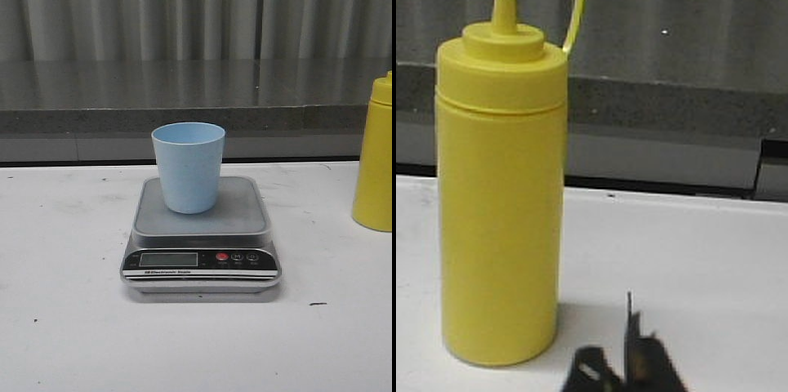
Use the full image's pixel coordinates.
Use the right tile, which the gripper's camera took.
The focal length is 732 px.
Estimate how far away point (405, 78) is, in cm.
55.2
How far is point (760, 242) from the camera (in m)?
0.541
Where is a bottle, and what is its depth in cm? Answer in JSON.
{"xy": [501, 218], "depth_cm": 35.0}
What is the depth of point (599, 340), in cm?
42.1
